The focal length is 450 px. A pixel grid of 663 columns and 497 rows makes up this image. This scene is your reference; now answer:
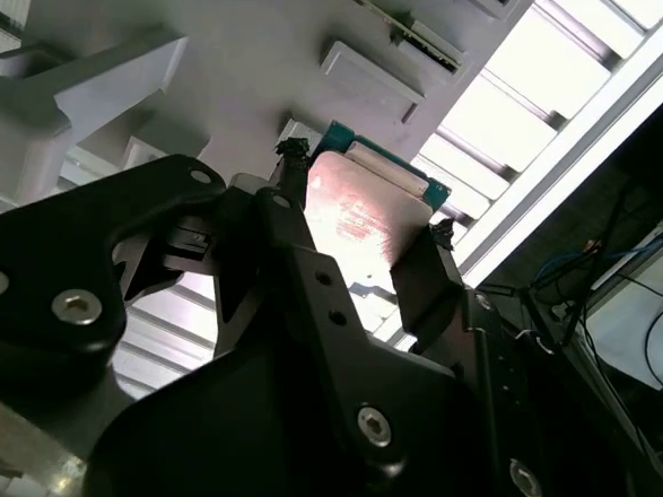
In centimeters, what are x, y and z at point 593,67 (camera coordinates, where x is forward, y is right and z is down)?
(24.3, 14.4, -10.0)

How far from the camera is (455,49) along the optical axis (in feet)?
0.698

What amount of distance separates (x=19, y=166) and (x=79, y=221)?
0.217ft

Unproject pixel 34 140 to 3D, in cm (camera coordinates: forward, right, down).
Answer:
(12.0, -8.1, -2.9)

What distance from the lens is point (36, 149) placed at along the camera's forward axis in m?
0.121

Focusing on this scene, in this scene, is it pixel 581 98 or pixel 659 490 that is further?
pixel 581 98

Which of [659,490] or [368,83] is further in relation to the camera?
[368,83]

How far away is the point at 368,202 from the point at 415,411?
0.254ft

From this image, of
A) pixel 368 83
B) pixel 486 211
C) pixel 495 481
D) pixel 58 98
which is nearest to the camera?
pixel 495 481

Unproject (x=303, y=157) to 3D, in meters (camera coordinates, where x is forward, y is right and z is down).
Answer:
(0.135, -0.008, -0.027)

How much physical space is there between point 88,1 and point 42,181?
0.148 metres

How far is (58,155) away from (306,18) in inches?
5.85

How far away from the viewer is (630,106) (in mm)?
254

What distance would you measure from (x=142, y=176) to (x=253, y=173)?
0.182m

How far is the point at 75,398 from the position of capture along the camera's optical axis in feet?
0.203

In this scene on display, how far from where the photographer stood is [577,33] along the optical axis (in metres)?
0.234

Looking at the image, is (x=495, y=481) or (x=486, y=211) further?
(x=486, y=211)

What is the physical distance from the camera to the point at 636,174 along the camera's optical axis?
3.596 ft

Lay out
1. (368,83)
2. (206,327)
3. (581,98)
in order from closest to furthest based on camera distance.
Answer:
1. (368,83)
2. (581,98)
3. (206,327)

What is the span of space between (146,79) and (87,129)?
2.19 inches

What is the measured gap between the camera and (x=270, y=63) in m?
0.238

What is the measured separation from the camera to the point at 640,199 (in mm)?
1155

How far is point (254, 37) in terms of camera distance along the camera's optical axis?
0.760ft
